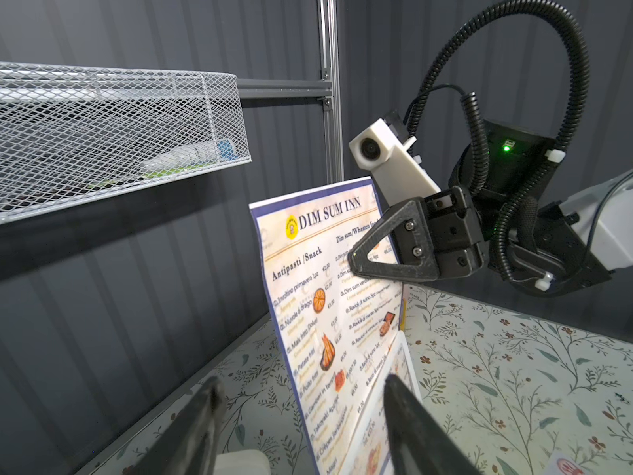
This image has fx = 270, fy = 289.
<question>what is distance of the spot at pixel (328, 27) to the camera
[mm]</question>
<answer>633</answer>
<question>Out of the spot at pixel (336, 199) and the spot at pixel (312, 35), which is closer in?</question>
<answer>spot at pixel (336, 199)</answer>
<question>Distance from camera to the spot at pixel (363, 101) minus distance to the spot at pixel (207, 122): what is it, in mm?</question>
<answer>339</answer>
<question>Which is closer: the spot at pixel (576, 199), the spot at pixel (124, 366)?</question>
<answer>spot at pixel (576, 199)</answer>
